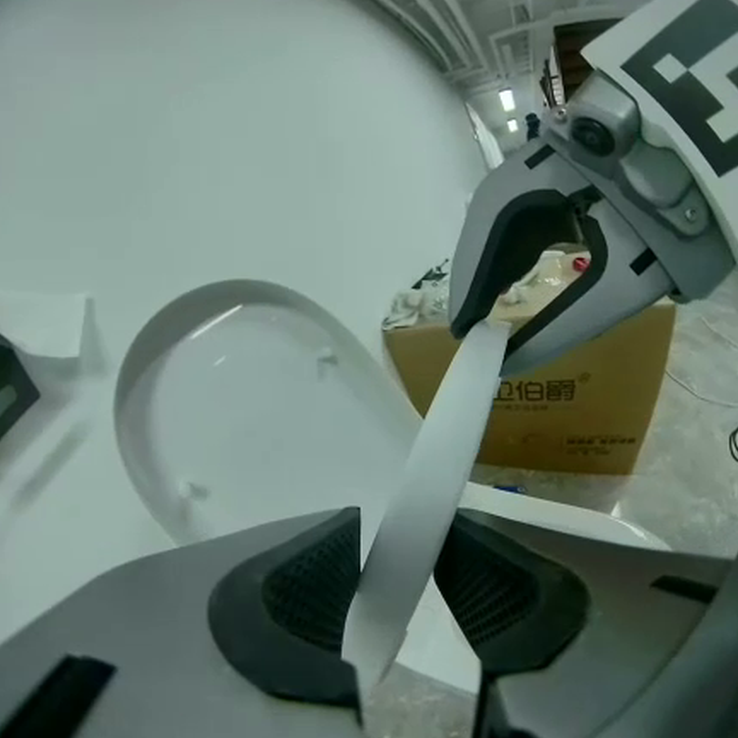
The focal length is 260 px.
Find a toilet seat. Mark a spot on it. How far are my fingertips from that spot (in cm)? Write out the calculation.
Where the fingertips would meet: at (417, 499), depth ≈ 11.0 cm
Toilet seat: at (424, 479), depth ≈ 9.4 cm
Ahead = object depth − fingertip depth = 9.4 − 11.0 = -1.6 cm
Right of the fingertips ≈ 0.1 cm
Down from the fingertips ≈ -1.6 cm
Distance = √(ahead² + right² + down²) = √((-1.6)² + 0.1² + (-1.6)²) = 2.3 cm
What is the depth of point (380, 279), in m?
0.837
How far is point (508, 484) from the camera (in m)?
0.918
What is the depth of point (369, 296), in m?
0.793
